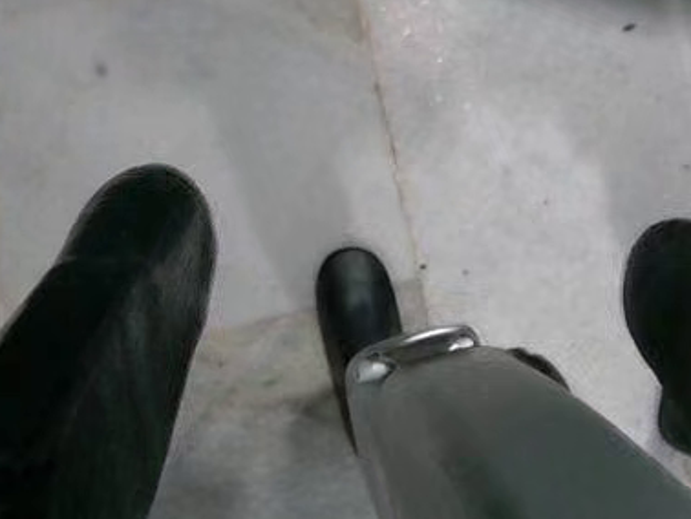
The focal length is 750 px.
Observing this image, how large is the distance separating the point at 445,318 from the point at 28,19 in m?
0.437

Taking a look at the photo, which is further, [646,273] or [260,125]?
[260,125]

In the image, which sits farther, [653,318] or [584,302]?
[584,302]

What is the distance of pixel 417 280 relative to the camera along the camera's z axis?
0.644m

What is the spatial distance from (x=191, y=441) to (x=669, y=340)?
1.946 feet

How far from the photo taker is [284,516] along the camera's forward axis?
0.653 m

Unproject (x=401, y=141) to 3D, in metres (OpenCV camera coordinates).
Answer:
(0.048, -0.101, 0.634)

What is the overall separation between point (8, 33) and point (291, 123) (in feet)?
0.822

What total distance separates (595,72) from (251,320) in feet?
1.213

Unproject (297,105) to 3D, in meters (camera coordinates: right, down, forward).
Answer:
(-0.041, -0.132, 0.629)

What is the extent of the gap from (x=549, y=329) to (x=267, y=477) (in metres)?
0.273

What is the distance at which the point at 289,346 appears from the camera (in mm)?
643

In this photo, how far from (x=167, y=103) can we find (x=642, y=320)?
0.578 m

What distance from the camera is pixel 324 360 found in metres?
0.645

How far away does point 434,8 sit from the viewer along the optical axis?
0.625 m

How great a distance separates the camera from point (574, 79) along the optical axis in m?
0.636

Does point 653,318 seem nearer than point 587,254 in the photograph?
Yes

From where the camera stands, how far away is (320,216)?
25.08 inches

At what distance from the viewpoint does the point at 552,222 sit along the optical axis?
0.646m

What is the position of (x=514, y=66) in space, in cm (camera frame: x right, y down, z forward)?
(14.8, -16.8, 63.2)

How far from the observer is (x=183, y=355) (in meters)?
0.097
